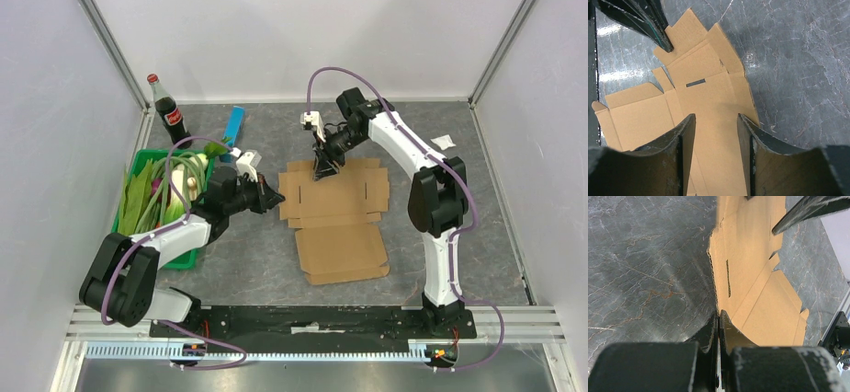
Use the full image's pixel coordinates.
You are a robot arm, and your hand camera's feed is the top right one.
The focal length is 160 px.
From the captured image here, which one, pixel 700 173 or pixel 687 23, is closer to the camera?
pixel 687 23

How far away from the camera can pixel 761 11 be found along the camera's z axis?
0.846 ft

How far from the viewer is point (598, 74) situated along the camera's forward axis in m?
0.36

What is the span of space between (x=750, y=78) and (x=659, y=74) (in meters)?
0.15

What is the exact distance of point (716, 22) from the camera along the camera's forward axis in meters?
0.28

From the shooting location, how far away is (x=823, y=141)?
233 millimetres

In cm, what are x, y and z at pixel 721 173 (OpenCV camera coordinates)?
(0.5, 10.7, 22.6)

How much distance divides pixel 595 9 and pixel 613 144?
1.011 feet

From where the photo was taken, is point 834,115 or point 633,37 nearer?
point 834,115

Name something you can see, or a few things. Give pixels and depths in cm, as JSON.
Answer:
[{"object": "paper box", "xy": [707, 81], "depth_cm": 17.7}]

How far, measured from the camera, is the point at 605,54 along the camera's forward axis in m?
0.35

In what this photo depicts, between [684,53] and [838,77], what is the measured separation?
0.22 meters

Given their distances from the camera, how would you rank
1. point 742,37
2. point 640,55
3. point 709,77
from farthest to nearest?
1. point 640,55
2. point 742,37
3. point 709,77

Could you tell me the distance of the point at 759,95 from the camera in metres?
0.26

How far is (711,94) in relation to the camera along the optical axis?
180 mm

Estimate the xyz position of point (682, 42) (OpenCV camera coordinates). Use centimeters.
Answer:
(-3.9, -6.0, 17.1)

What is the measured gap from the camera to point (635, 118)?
294 millimetres

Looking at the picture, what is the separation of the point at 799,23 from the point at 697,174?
29.4 cm
